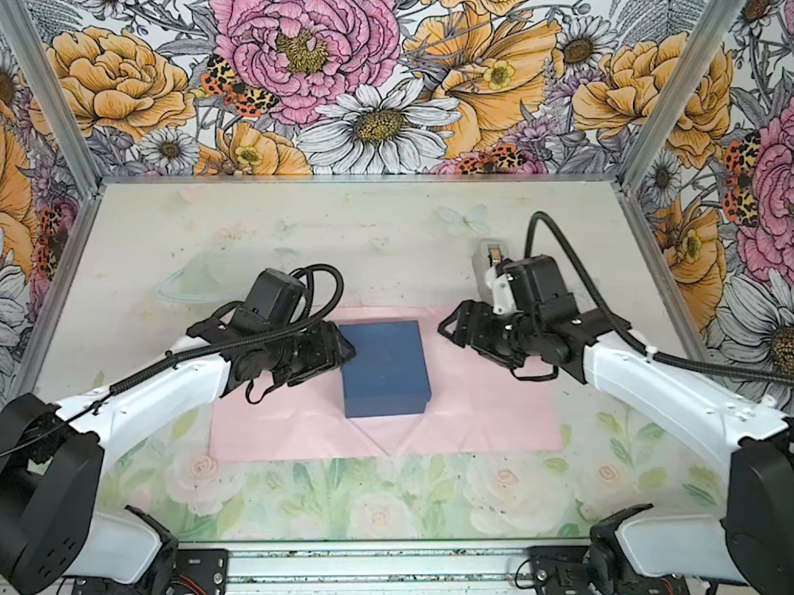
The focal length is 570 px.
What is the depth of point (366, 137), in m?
1.21
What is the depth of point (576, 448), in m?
0.87
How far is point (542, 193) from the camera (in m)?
1.24
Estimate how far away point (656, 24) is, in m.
1.02
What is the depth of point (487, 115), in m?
1.17
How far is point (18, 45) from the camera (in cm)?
99.5
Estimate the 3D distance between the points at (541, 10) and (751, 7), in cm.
32.8
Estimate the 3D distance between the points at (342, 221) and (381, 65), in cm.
32.0
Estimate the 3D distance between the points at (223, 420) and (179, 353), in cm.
35.6
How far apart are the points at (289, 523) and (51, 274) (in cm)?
68.5
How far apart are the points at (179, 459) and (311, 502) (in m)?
0.21
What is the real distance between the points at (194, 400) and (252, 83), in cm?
69.8
